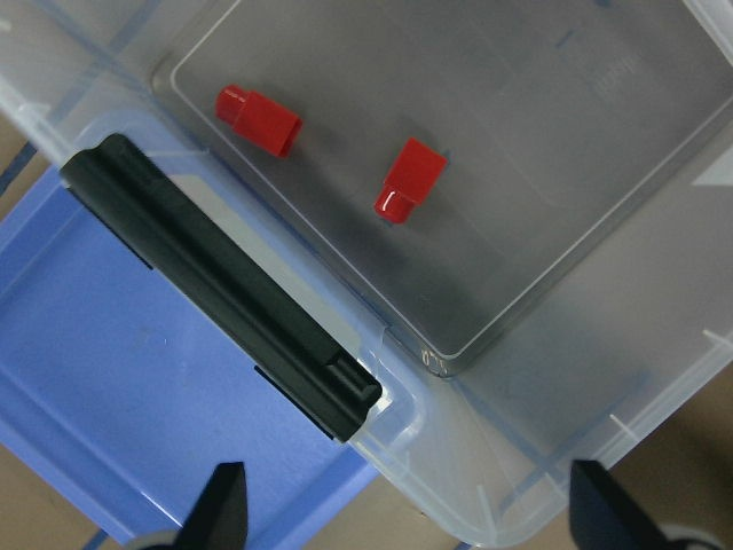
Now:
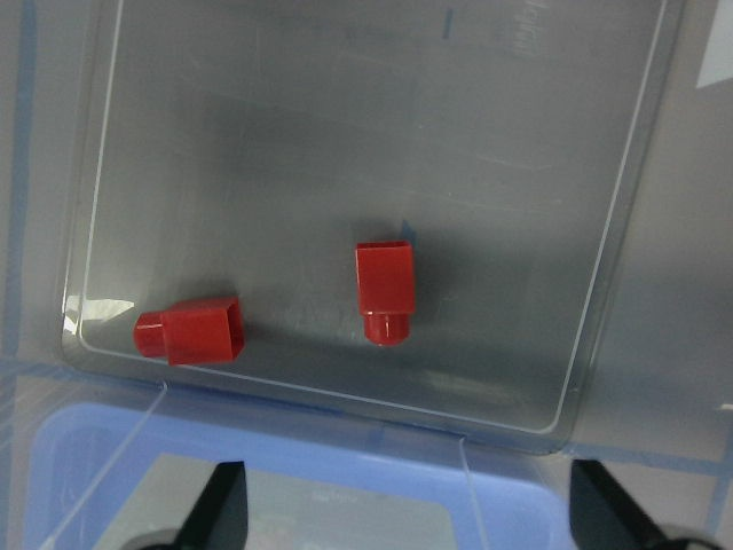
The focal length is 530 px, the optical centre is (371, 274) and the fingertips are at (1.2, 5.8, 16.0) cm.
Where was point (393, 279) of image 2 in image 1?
[421, 174]
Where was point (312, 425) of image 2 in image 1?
[293, 244]
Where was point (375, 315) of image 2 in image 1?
[392, 189]
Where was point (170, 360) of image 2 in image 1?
[235, 127]
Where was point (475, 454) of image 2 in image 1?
[390, 342]
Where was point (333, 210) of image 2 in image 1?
[408, 107]
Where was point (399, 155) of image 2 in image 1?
[475, 102]
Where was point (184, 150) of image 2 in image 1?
out of view
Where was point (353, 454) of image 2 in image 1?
[314, 277]
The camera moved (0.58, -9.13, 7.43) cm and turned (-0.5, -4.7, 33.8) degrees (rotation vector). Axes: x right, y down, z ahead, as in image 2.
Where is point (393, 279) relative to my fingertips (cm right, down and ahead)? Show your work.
Match in image 1: (421, 174)
Lens distortion: small
Corrected for the turn = (421, 174) rotated by (0.5, 4.7, -33.8) degrees = (397, 145)
Shift in y = 145 - 279 = -134 px
Pixels from centre = 145 - 274 = -129 px
Depth = (focal length * move down - pixels from centre * move ahead) / shift = (530 * (-9.13) - (-129) * 7.43) / (-134) = (-4838.9 - (-958.47)) / (-134) = -3880.43 / (-134) = 29.0 cm
Right of the camera = (x - centre x) * depth / focal length = (393 - 371) * 29.0 / 530 = 1.2 cm
Down from the camera = (y - centre y) * depth / focal length = (279 - 274) * 29.0 / 530 = 0.3 cm
Offset = (right, down, depth) - fingertips = (1.2, 0.3, 29.0) - (1.2, 5.8, 16.0) = (0.0, -5.5, 13.0) cm
Between the fingers? no
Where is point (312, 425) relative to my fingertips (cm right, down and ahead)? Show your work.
Match in image 1: (293, 244)
Lens distortion: small
Corrected for the turn = (293, 244) rotated by (0.5, 4.7, -33.8) degrees = (330, 276)
Shift in y = 276 - 425 = -149 px
Pixels from centre = 276 - 274 = 2 px
Depth = (focal length * move down - pixels from centre * move ahead) / shift = (530 * (-9.13) - 2 * 7.43) / (-149) = (-4838.9 - 14.86) / (-149) = -4853.76 / (-149) = 32.6 cm
Right of the camera = (x - centre x) * depth / focal length = (312 - 371) * 32.6 / 530 = -3.6 cm
Down from the camera = (y - centre y) * depth / focal length = (425 - 274) * 32.6 / 530 = 9.3 cm
Offset = (right, down, depth) - fingertips = (-3.6, 9.3, 32.6) - (1.2, 5.8, 16.0) = (-4.8, 3.5, 16.6) cm
Between the fingers? no
